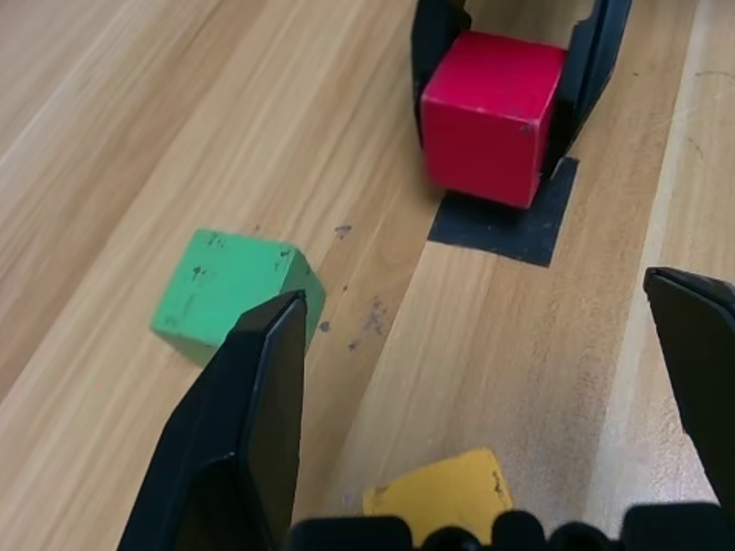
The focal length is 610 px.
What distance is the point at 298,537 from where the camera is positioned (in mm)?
64

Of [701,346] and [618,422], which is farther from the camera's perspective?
[618,422]

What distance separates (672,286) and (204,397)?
8.3cm

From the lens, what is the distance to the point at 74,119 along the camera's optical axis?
1.053 ft

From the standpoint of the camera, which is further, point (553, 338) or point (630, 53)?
point (630, 53)

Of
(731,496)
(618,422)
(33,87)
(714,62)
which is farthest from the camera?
(33,87)

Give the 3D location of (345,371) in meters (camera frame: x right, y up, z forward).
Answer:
(-0.008, -0.035, 0.227)

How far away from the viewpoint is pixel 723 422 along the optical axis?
90mm

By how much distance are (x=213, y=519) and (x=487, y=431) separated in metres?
0.142

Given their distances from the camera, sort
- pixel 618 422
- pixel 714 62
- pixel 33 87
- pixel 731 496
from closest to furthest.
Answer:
pixel 731 496 → pixel 618 422 → pixel 714 62 → pixel 33 87

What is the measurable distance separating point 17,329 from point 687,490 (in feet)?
0.865

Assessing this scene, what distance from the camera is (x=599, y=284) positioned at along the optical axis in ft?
0.733

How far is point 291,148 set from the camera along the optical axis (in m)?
0.286

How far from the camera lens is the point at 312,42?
316mm

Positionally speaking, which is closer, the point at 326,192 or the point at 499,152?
the point at 499,152

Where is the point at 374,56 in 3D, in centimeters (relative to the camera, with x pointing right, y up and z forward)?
(0.4, 11.0, 30.4)

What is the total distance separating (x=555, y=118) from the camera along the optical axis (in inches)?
7.88

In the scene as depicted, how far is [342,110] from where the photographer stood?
29.2cm

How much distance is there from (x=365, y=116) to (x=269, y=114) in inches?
1.88

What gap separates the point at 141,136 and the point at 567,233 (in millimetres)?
210

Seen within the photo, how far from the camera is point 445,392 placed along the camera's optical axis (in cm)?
21.5

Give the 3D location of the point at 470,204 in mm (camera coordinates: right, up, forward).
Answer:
(43, 29, 251)

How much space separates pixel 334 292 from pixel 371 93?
10.8cm
